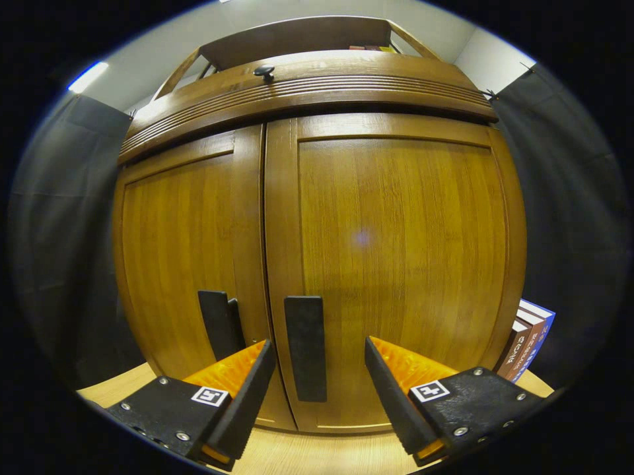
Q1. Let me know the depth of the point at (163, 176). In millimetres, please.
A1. Around 209 millimetres

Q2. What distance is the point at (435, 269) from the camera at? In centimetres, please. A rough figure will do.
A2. Around 17 centimetres

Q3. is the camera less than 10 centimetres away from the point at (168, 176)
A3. No

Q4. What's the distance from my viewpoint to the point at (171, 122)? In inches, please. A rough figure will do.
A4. Around 8 inches

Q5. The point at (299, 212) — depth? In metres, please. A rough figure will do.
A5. Around 0.19 metres

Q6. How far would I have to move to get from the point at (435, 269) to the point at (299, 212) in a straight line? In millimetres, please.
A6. Around 140 millimetres

